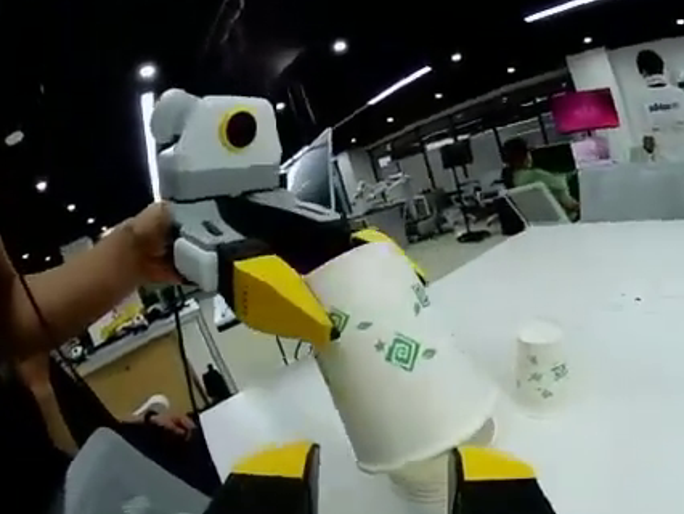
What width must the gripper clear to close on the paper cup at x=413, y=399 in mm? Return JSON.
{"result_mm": 55}
